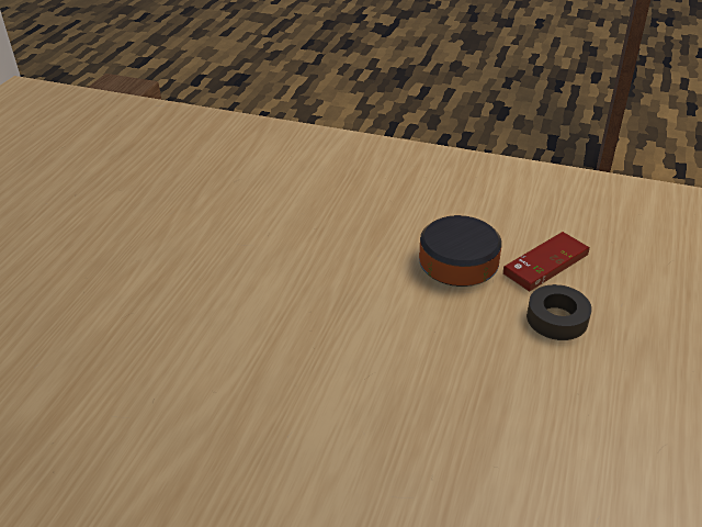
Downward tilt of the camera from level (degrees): 40
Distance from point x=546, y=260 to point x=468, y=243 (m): 0.087
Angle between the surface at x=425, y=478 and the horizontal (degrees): 0
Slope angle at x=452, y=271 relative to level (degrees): 90
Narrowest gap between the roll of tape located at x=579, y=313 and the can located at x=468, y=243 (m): 0.052
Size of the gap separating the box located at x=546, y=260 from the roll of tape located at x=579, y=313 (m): 0.015
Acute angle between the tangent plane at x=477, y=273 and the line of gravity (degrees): 0
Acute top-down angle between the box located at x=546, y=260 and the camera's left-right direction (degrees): 39
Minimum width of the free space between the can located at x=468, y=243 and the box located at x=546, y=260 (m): 0.006
